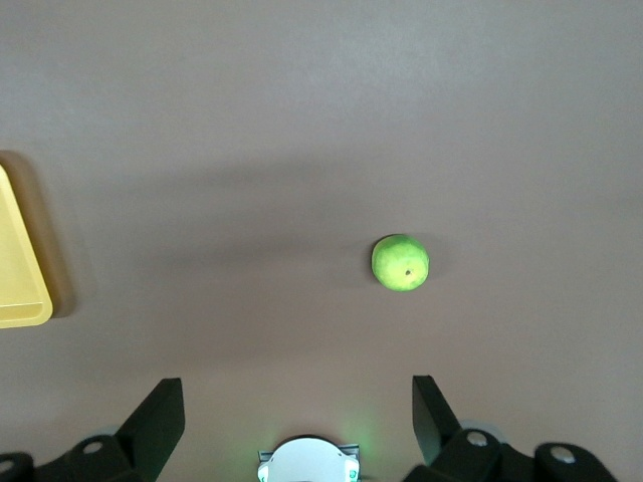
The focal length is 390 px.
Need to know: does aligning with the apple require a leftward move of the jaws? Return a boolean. False
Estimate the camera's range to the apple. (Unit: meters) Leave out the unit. 0.528
